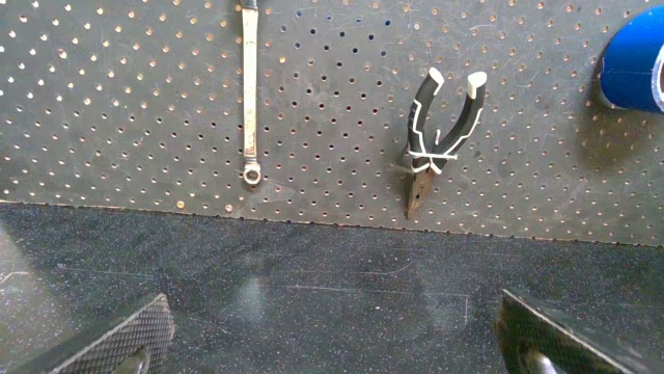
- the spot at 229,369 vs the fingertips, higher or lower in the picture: lower
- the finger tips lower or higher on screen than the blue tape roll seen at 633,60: lower
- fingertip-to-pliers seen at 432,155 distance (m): 0.238
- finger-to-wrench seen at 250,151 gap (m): 0.258
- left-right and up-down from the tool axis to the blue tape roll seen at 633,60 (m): right by 0.243; up by 0.045
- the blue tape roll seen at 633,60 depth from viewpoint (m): 0.280
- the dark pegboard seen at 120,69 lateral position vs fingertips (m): left by 0.202
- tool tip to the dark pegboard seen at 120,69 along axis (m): 0.238
